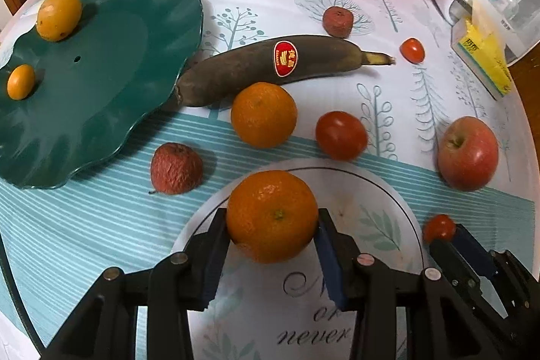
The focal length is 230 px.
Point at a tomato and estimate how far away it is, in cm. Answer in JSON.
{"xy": [341, 136], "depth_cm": 14.0}
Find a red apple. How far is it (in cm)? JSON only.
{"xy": [467, 152], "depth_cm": 13.4}
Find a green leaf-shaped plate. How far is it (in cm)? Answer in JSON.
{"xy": [91, 80], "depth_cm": 14.1}
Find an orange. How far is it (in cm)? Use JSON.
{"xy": [271, 215], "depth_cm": 9.6}
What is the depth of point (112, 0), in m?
0.166
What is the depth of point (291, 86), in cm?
17.4
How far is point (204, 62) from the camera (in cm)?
12.6
